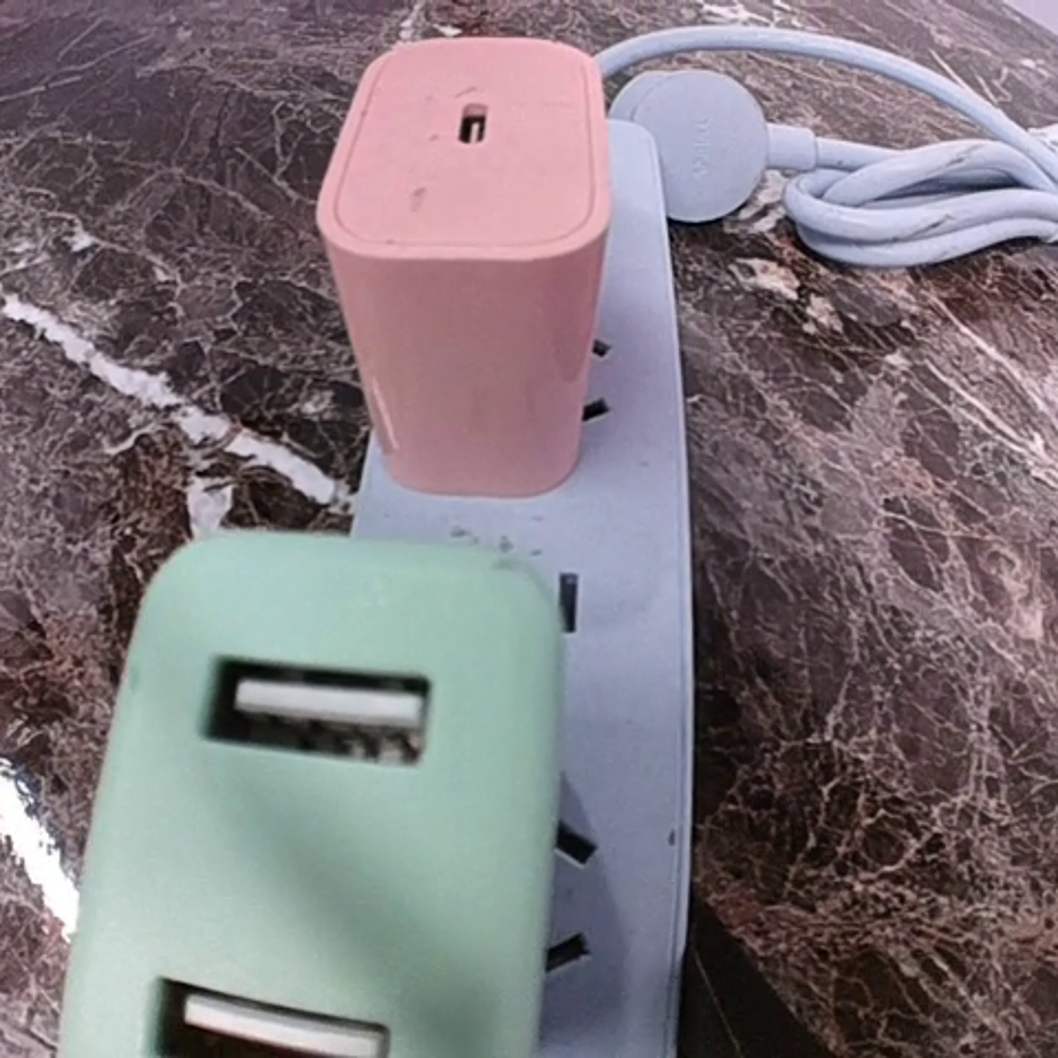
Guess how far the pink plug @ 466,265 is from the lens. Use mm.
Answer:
approx. 65 millimeters
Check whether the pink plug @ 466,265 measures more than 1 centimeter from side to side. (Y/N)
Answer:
Y
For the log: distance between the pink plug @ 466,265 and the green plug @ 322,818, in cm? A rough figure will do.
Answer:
approx. 5 centimeters
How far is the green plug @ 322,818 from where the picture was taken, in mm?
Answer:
approx. 50 millimeters
